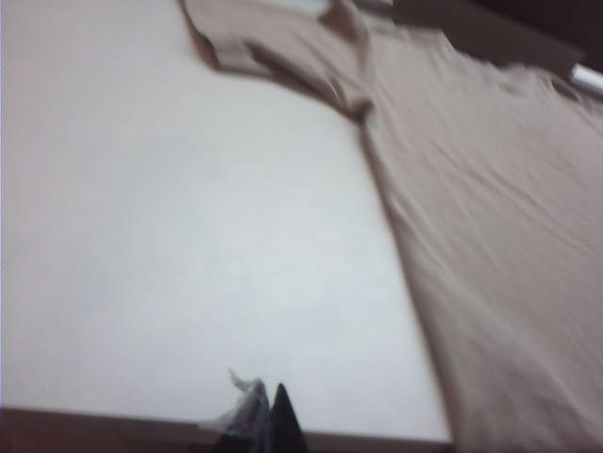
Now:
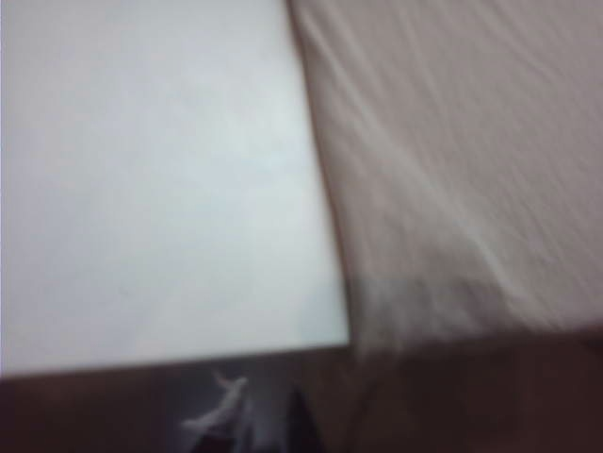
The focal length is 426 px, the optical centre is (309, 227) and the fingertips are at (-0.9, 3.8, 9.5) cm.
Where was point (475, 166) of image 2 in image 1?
[534, 311]
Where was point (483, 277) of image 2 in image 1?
[558, 399]
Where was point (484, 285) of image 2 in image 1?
[560, 406]
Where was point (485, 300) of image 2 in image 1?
[562, 419]
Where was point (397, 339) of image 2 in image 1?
[491, 443]
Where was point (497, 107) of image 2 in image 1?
[544, 269]
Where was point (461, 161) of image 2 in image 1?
[522, 306]
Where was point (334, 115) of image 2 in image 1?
[421, 264]
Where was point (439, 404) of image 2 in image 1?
out of view
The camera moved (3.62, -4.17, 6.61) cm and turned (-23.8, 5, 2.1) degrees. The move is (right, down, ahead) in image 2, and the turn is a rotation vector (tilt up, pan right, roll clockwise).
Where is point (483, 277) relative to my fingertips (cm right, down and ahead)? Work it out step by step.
Match in image 1: (558, 399)
Lens distortion: small
Corrected for the turn = (558, 399) rotated by (23.8, -5, -2.1) degrees = (498, 203)
Disparity in y = 203 - 277 = -74 px
Pixels from centre = 203 - 227 = -24 px
Depth = (focal length * move down - pixels from centre * move ahead) / disparity = (426 * (-4.17) - (-24) * 6.61) / (-74) = (-1776.42 - (-158.64)) / (-74) = -1617.78 / (-74) = 21.9 cm
Right of the camera = (x - centre x) * depth / focal length = (483 - 309) * 21.9 / 426 = 8.9 cm
Down from the camera = (y - centre y) * depth / focal length = (277 - 227) * 21.9 / 426 = 2.6 cm
From the fingertips = (right, down, depth) - fingertips = (8.9, 2.6, 21.9) - (-0.9, 3.8, 9.5) = (9.8, -1.2, 12.4) cm
If I closed now, would that point be between the fingertips? no
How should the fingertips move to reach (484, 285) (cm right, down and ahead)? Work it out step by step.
Match in image 1: (560, 406)
Lens distortion: small
Corrected for the turn = (560, 406) rotated by (23.8, -5, -2.1) degrees = (499, 209)
Disparity in y = 209 - 285 = -76 px
Pixels from centre = 209 - 227 = -18 px
Depth = (focal length * move down - pixels from centre * move ahead) / disparity = (426 * (-4.17) - (-18) * 6.61) / (-76) = (-1776.42 - (-118.98)) / (-76) = -1657.44 / (-76) = 21.8 cm
Right of the camera = (x - centre x) * depth / focal length = (484 - 309) * 21.8 / 426 = 9.0 cm
Down from the camera = (y - centre y) * depth / focal length = (285 - 227) * 21.8 / 426 = 3.0 cm
From the fingertips = (right, down, depth) - fingertips = (9.0, 3.0, 21.8) - (-0.9, 3.8, 9.5) = (9.9, -0.8, 12.3) cm
If I closed now, would that point be between the fingertips? no
